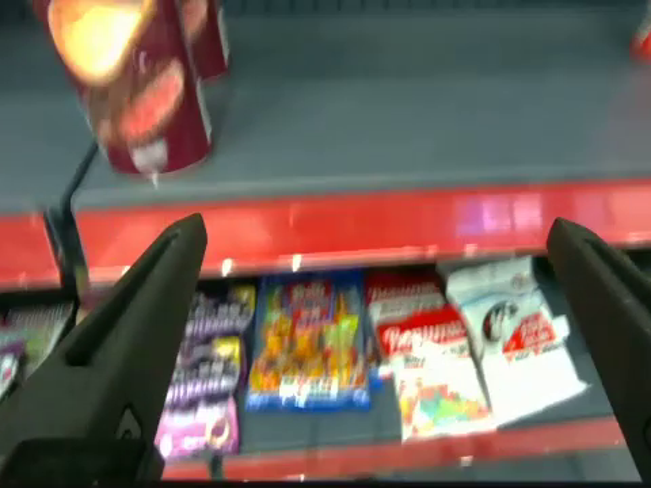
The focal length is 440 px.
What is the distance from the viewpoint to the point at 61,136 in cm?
31.5

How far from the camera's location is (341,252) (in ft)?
0.87

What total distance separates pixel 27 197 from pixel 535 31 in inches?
17.64

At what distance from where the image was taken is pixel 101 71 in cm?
22.9

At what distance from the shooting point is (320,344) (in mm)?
623

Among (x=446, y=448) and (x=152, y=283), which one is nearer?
(x=152, y=283)

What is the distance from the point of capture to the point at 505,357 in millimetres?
595

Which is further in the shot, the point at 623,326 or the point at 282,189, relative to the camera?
the point at 282,189

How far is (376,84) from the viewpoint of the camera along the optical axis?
355mm

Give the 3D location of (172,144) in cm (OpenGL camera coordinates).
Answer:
(-8.8, 5.7, -26.1)

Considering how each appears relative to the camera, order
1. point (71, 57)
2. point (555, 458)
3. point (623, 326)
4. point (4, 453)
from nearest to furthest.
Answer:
point (4, 453)
point (623, 326)
point (71, 57)
point (555, 458)

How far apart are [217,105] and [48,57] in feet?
0.63

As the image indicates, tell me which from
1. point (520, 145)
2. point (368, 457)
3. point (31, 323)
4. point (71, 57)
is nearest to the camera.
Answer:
point (71, 57)

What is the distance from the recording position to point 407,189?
25.9cm

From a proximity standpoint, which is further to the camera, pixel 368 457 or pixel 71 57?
pixel 368 457

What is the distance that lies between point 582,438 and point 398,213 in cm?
53.2

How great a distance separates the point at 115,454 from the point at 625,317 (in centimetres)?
9.1

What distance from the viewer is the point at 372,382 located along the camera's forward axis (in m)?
0.60

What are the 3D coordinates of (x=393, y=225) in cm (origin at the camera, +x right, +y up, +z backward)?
(4.1, 1.1, -26.3)

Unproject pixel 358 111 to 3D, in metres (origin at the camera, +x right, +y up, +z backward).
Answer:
(0.024, 0.096, -0.325)

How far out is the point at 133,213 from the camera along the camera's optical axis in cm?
25.9

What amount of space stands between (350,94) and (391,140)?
71mm

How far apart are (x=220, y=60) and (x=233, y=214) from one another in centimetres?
17.2
